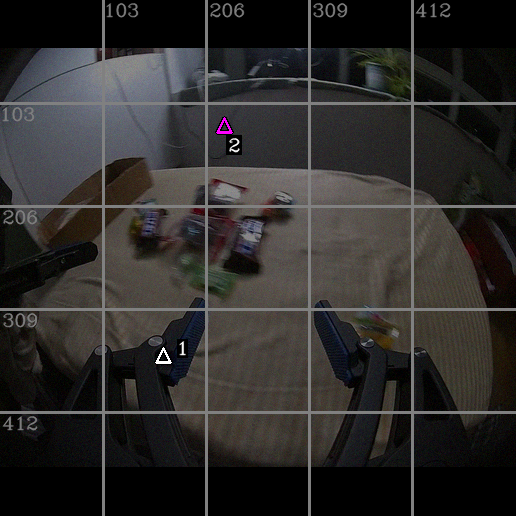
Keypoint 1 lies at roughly 6.6 cm from the camera.
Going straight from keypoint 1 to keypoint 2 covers 73.3 cm.
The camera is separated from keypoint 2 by 60.2 cm.
